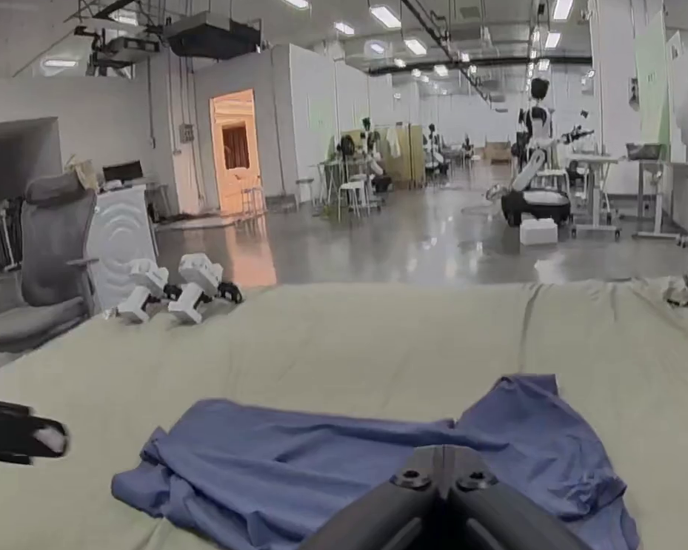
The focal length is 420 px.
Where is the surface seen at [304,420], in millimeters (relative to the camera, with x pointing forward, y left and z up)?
(631, 68, -223)

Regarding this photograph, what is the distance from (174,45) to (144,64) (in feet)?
3.67

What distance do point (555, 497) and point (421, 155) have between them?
6976 millimetres

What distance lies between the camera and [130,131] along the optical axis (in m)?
7.04

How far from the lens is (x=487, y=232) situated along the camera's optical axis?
4021 mm

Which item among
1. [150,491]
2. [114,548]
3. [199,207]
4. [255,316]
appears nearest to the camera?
[114,548]

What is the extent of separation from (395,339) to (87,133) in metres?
7.49

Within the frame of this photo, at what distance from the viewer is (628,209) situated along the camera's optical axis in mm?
4259

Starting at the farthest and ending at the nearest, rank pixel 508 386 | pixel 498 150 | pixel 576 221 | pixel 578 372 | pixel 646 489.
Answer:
pixel 498 150, pixel 576 221, pixel 578 372, pixel 508 386, pixel 646 489

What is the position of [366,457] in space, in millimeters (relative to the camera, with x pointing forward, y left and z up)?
(531, -23, -243)

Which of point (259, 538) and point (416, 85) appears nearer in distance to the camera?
point (259, 538)

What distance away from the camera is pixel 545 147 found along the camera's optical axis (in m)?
3.65

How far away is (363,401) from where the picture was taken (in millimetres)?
668

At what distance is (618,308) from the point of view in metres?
0.82

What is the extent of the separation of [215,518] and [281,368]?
1.300ft

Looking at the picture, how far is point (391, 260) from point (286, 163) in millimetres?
4435

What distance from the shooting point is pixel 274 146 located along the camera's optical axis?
731.4 cm

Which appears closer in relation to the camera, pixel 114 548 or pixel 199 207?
pixel 114 548

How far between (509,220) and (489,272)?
1.48m

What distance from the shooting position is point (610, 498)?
0.35 m

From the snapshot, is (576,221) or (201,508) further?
(576,221)

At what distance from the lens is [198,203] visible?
7861 millimetres

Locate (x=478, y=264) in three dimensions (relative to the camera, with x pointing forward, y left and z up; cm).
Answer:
(305.4, -100.9, 8.0)
